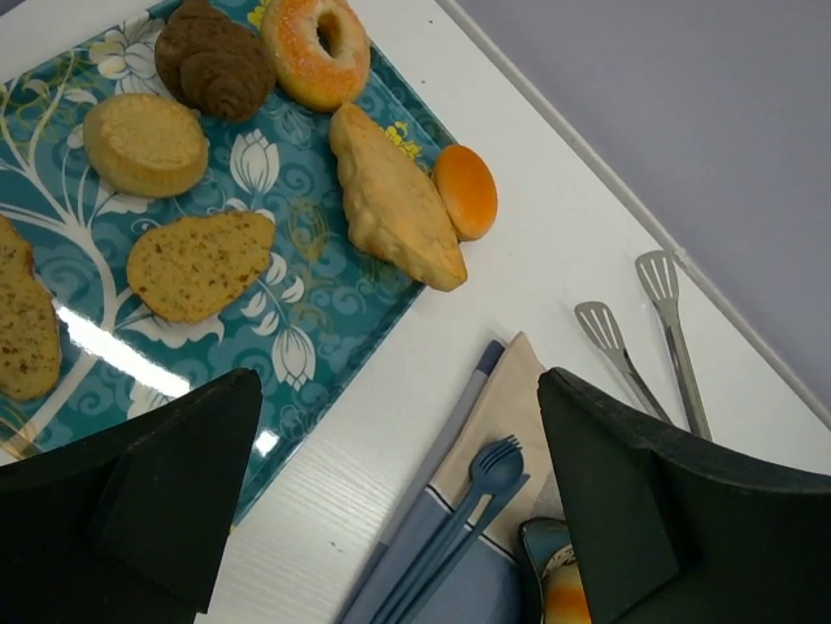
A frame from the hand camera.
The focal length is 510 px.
Q1. Which side of the frame should the arm head for if it wants to touch the dark ridged croissant: right or left?
A) left B) right
A1. A

Q2. Does moving the dark ridged croissant a short way to the right in the image take it farther from the smooth orange bun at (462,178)?
A) no B) yes
A2. A

Q3. Seen from the camera, does reaching the sugared doughnut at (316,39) from its left put the hand between the smooth orange bun and the sugared doughnut?
A) yes B) no
A3. B

